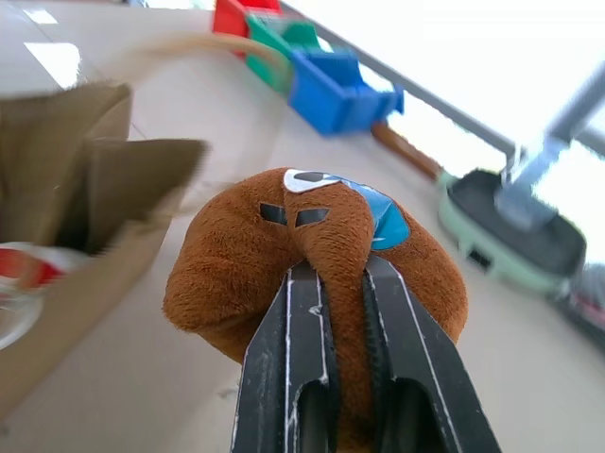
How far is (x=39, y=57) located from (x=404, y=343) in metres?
0.592

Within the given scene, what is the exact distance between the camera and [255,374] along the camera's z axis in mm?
60

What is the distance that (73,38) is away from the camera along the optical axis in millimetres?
529

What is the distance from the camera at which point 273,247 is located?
0.344 ft

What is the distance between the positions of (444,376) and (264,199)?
73 mm

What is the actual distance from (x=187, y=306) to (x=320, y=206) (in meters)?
0.044

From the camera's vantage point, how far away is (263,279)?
0.099 metres

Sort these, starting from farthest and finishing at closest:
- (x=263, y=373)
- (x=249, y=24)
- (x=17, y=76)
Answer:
(x=249, y=24) > (x=17, y=76) > (x=263, y=373)

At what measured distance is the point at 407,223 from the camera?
0.403 feet

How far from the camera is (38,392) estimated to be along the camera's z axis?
22.5 centimetres

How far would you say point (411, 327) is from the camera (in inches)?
2.55

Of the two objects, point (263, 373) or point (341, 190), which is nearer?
point (263, 373)

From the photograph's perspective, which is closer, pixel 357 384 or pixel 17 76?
pixel 357 384

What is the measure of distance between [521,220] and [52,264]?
1.724 feet

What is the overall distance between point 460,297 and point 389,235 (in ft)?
0.090

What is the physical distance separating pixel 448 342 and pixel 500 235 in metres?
0.451

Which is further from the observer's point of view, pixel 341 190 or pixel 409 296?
pixel 341 190

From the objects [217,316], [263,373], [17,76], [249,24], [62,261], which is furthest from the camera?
[249,24]

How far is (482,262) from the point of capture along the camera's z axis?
46.7cm

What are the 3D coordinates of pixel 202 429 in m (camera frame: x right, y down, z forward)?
(-0.061, 0.132, 0.240)

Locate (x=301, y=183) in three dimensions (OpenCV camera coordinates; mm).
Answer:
(1, -13, 115)

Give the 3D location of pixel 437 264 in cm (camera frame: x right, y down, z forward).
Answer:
(4.2, 1.1, 11.2)

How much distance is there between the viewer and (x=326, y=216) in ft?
0.315
